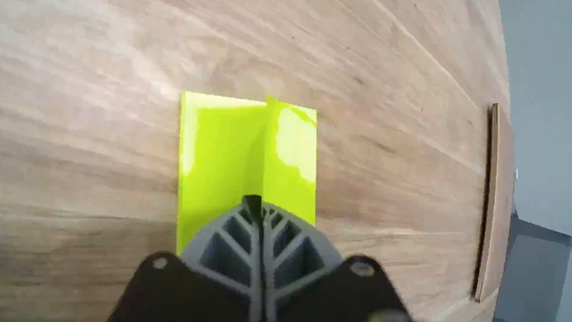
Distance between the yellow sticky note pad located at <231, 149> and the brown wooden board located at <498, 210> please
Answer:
About 47.9 cm
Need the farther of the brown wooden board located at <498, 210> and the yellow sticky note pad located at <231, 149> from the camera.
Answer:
The brown wooden board
